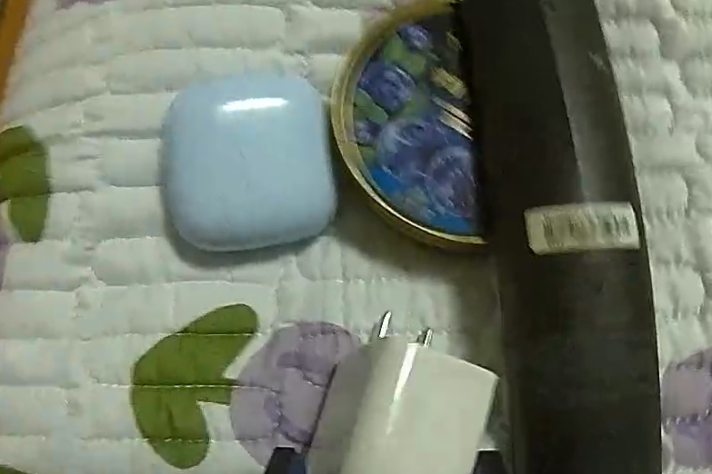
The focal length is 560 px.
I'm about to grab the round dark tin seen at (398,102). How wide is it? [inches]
1.5 inches
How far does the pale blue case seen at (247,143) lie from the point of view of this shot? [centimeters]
14.7 centimeters
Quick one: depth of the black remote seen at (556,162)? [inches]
5.0 inches
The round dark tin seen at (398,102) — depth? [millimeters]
147 millimeters
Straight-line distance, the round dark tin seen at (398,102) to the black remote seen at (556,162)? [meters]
0.048 meters
